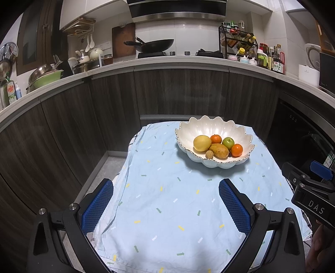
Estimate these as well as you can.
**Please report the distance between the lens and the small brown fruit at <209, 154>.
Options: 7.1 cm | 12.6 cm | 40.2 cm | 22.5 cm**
40.2 cm

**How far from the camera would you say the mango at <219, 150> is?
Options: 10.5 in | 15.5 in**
15.5 in

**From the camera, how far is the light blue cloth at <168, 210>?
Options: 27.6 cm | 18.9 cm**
27.6 cm

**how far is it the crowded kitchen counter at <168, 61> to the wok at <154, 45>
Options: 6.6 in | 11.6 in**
11.6 in

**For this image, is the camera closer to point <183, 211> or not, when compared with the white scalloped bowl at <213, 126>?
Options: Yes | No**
Yes

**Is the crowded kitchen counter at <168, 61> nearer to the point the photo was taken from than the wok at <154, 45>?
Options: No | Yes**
Yes

